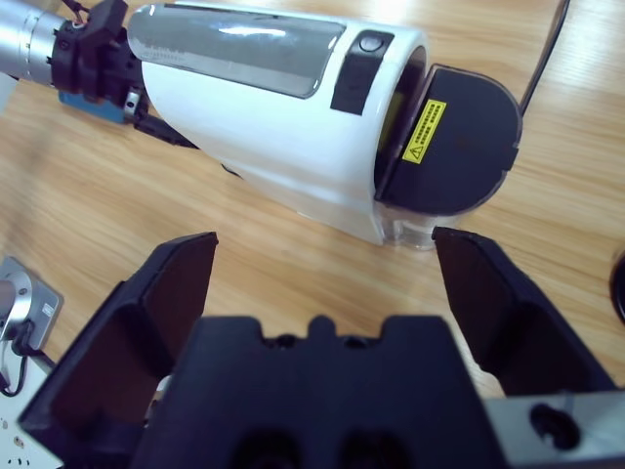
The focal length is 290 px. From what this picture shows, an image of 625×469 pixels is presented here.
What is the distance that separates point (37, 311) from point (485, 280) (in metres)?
0.66

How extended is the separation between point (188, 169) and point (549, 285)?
499mm

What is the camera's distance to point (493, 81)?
189mm

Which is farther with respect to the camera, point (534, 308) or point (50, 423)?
point (534, 308)

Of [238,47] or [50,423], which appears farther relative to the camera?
[238,47]

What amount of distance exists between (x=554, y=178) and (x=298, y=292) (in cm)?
32.3

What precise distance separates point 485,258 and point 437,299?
10.35 inches

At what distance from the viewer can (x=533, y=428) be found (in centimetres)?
4.4

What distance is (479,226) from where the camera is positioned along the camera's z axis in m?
0.33

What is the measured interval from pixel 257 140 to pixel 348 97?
75mm

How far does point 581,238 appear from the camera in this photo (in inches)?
11.92

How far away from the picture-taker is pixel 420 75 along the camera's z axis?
20.1cm

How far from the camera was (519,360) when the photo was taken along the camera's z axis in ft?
0.25

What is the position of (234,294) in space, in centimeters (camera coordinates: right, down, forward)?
(-11.7, 6.3, 39.6)

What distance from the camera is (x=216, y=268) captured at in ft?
1.35

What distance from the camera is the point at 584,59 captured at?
330 millimetres

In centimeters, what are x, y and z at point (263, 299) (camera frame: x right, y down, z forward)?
(-7.6, 6.7, 38.4)

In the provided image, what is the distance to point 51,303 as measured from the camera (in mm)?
471

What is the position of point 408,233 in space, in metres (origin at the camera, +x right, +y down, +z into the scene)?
(0.083, -0.015, 0.273)

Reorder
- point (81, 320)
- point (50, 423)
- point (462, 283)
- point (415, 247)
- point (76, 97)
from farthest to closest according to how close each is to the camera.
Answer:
point (76, 97)
point (81, 320)
point (415, 247)
point (462, 283)
point (50, 423)

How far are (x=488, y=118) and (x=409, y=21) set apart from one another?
31.5cm

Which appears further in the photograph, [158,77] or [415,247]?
[415,247]

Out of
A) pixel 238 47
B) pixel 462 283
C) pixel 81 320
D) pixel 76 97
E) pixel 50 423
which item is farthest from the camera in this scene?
pixel 76 97
